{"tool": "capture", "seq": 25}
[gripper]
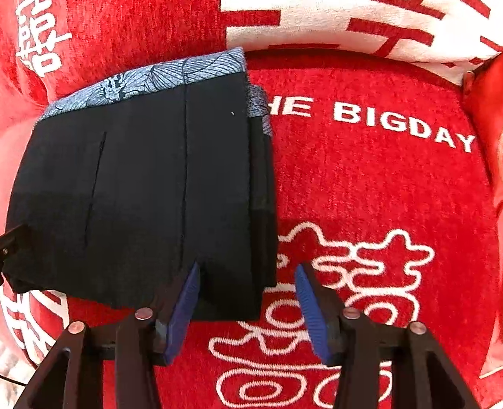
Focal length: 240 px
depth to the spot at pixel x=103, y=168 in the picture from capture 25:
18.2 centimetres
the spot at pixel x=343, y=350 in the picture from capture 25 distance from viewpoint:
6.1 centimetres
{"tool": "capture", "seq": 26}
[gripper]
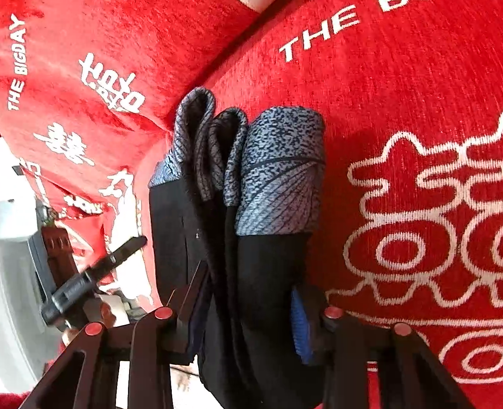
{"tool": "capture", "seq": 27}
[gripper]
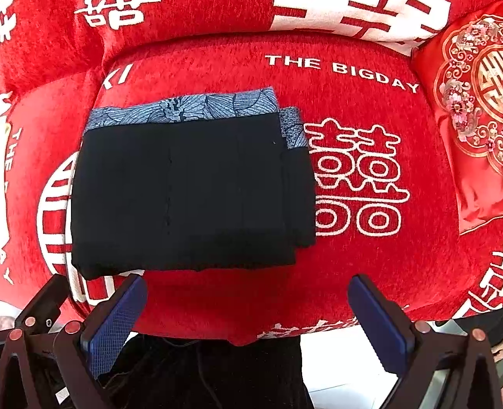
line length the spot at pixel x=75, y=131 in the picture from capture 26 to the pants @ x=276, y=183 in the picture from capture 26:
61.2 centimetres
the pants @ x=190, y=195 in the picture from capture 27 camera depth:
22.4 centimetres
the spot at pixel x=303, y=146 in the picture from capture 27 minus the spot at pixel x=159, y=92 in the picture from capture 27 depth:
-8.4 centimetres
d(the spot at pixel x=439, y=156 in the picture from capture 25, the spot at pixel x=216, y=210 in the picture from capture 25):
20.7 centimetres
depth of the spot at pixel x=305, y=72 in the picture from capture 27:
34.0 centimetres
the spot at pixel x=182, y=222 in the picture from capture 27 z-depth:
22.2 centimetres
